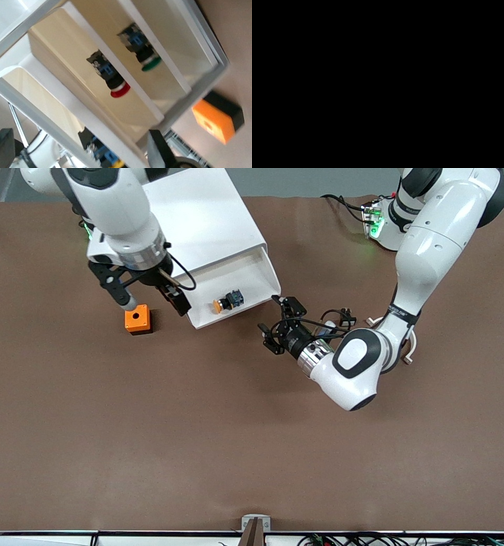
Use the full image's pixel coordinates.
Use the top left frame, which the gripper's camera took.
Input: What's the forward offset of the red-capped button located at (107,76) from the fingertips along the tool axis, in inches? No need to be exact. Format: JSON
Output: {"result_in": 7}
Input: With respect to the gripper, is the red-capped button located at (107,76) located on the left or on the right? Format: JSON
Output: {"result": "right"}
